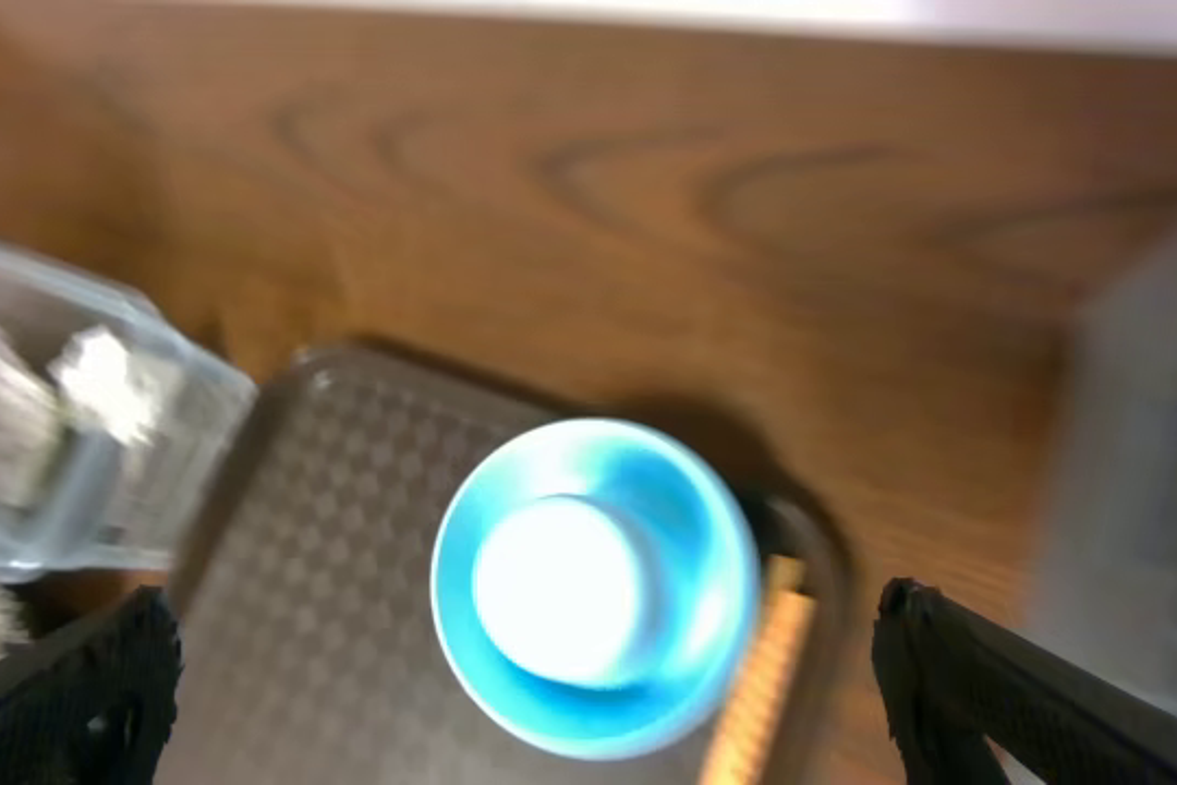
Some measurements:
Q1. Would you mind estimating how wide the small white cup is?
A1. 6.1 cm

